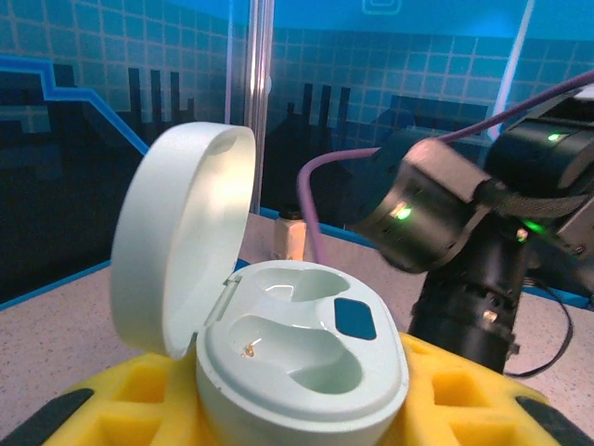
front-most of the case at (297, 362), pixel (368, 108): the case at (297, 362)
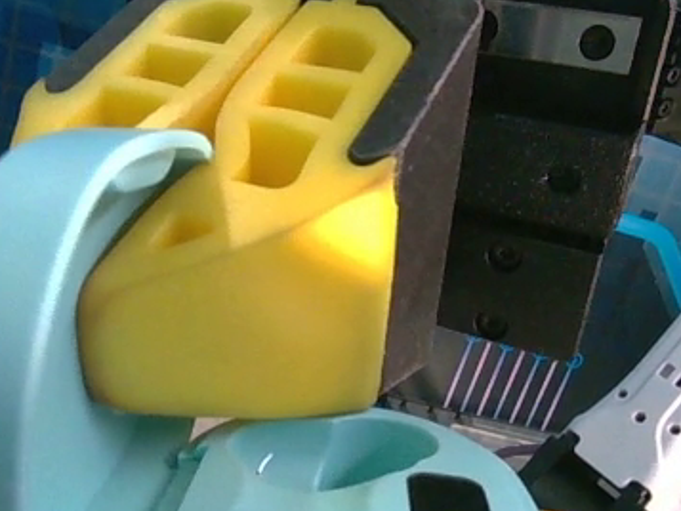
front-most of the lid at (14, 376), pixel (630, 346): the lid at (14, 376)
